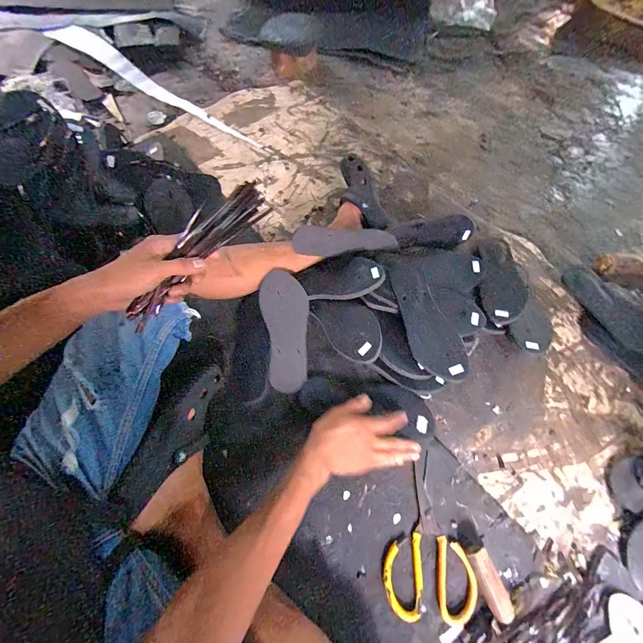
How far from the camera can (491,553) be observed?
471 mm

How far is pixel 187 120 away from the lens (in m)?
0.933

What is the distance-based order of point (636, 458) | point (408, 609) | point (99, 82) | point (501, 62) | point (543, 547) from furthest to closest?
point (501, 62) → point (99, 82) → point (636, 458) → point (543, 547) → point (408, 609)

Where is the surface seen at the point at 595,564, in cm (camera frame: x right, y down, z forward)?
(42.5, 37.6, 47.6)

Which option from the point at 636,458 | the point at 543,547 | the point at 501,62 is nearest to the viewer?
the point at 543,547

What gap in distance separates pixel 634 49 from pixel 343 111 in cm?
121.2

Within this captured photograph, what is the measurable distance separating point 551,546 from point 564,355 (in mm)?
358

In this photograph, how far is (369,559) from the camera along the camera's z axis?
47.2 centimetres

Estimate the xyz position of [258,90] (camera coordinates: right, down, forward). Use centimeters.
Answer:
(-20.2, -73.3, 97.5)

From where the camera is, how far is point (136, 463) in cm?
44.2

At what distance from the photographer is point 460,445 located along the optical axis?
0.555 meters

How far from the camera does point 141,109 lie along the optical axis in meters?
0.937

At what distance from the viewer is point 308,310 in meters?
0.635

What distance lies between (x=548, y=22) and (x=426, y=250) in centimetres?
144.1

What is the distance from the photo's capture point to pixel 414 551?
1.551ft

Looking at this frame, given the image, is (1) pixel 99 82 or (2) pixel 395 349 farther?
(1) pixel 99 82

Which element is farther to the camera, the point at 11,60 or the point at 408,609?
the point at 11,60

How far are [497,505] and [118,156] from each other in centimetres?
98.9

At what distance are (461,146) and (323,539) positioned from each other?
1.158 metres

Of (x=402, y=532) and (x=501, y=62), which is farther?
(x=501, y=62)

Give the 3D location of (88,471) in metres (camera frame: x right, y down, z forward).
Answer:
(-0.311, 0.199, 0.410)

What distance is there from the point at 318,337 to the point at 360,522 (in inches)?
12.70

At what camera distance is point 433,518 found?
0.493m
